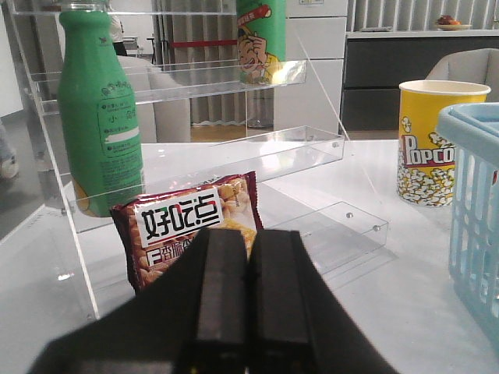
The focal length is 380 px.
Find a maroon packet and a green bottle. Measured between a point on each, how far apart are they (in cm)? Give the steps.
Maroon packet: at (183, 226), depth: about 34.3 cm
Green bottle: at (97, 117), depth: about 32.7 cm
Offset in the image plane: about 11.8 cm
Depth offset = 34.3 - 32.7 = 1.6 cm
Total distance = sqrt(offset in the image plane^2 + depth offset^2) = sqrt(11.8^2 + 1.6^2) = 11.9 cm
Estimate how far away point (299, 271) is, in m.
0.091
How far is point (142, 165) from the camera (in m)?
0.380
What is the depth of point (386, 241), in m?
0.501
